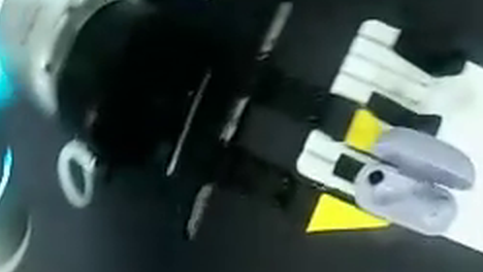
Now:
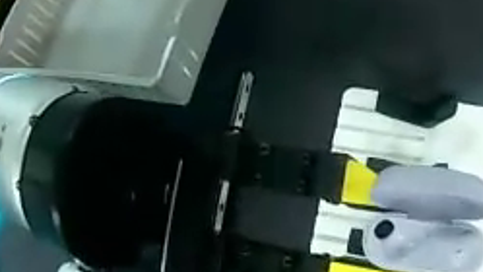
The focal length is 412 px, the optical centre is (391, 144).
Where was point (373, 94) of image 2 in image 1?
[392, 31]
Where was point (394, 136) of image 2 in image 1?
[401, 77]
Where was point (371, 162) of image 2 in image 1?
[375, 101]
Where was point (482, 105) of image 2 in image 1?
out of view
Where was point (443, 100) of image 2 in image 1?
[454, 55]
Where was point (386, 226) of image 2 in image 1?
[378, 175]
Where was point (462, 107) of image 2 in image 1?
[470, 67]
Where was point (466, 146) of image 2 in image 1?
[464, 103]
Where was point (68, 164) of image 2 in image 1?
[112, 74]
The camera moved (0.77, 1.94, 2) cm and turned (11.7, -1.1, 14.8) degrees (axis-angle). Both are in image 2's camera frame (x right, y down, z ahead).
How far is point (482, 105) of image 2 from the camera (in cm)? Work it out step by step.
Match in image 1: out of view, so can't triangulate
Depth ≈ 37.5 cm
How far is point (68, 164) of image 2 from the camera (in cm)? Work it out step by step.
Match in image 1: (112, 74)
Lens distortion: too large to triangulate
Depth ≈ 10.4 cm
